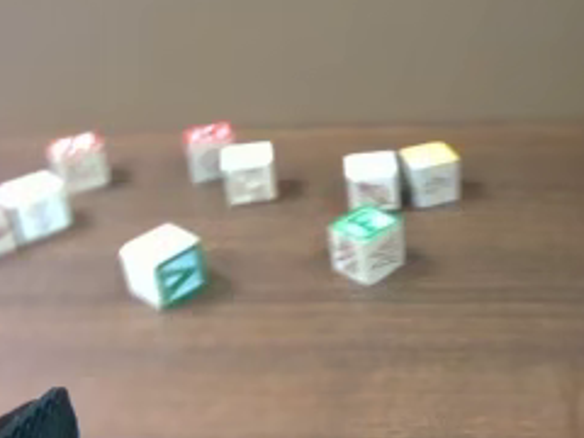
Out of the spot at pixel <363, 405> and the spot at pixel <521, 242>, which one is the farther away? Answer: the spot at pixel <521, 242>
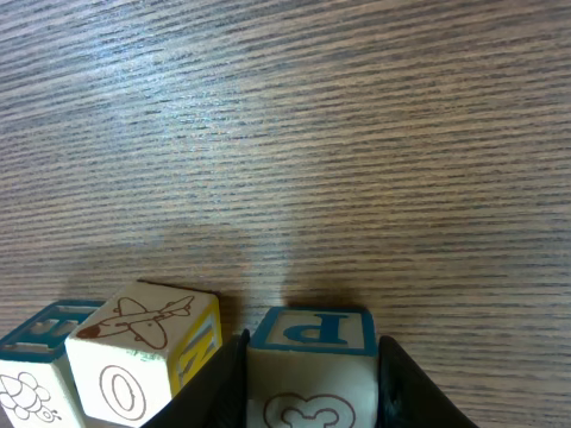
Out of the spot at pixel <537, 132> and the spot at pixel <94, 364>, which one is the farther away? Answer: the spot at pixel <94, 364>
